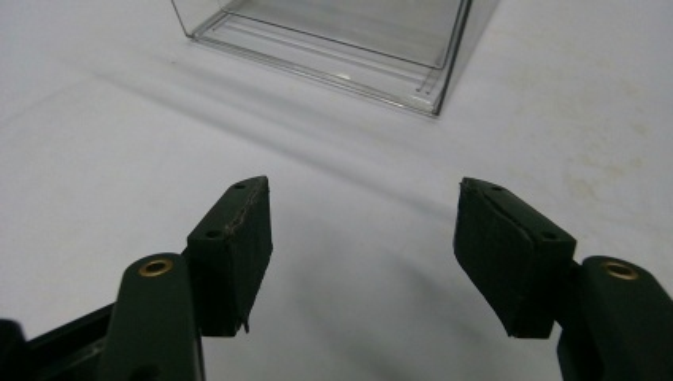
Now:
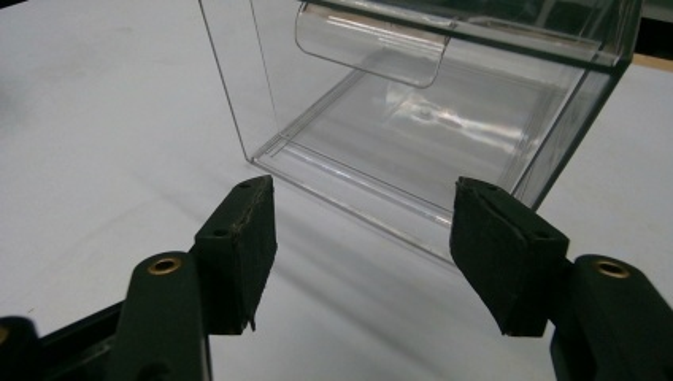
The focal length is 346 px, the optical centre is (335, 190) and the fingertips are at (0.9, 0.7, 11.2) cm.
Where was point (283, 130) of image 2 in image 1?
[225, 6]
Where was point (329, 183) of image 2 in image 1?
[279, 50]
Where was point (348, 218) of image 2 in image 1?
[296, 78]
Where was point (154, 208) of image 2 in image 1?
[89, 87]
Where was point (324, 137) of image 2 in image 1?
[269, 8]
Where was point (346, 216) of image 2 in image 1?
[295, 77]
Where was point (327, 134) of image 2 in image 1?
[272, 5]
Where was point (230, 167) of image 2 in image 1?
[170, 45]
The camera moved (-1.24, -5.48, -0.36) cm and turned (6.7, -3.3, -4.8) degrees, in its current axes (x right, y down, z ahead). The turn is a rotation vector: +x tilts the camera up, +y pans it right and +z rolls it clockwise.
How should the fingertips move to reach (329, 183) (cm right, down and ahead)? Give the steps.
In image 1: (279, 50)
Lens distortion: small
Without the rotation = (279, 50) rotated by (-6.7, 3.3, 4.8) degrees = (311, 93)
Shift in y = 93 - 183 = -90 px
Pixels from centre = 93 - 190 = -97 px
Depth = (focal length * move down - pixels from centre * move ahead) / shift = (346 * (-5.48) - (-97) * (-0.36)) / (-90) = (-1896.08 - 34.92) / (-90) = -1931 / (-90) = 21.5 cm
Right of the camera = (x - centre x) * depth / focal length = (329 - 335) * 21.5 / 346 = -0.4 cm
Down from the camera = (y - centre y) * depth / focal length = (183 - 190) * 21.5 / 346 = -0.4 cm
From the fingertips = (right, down, depth) - fingertips = (-0.4, -0.4, 21.5) - (0.9, 0.7, 11.2) = (-1.3, -1.1, 10.3) cm
If I closed now, would that point be between the fingertips? no
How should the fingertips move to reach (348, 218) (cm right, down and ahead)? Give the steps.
In image 1: (296, 78)
Lens distortion: small
Without the rotation = (296, 78) rotated by (-6.7, 3.3, 4.8) degrees = (324, 120)
Shift in y = 120 - 218 = -98 px
Pixels from centre = 120 - 190 = -70 px
Depth = (focal length * move down - pixels from centre * move ahead) / shift = (346 * (-5.48) - (-70) * (-0.36)) / (-98) = (-1896.08 - 25.2) / (-98) = -1921.28 / (-98) = 19.6 cm
Right of the camera = (x - centre x) * depth / focal length = (348 - 335) * 19.6 / 346 = 0.7 cm
Down from the camera = (y - centre y) * depth / focal length = (218 - 190) * 19.6 / 346 = 1.6 cm
From the fingertips = (right, down, depth) - fingertips = (0.7, 1.6, 19.6) - (0.9, 0.7, 11.2) = (-0.2, 0.9, 8.4) cm
If I closed now, would that point be between the fingertips? no
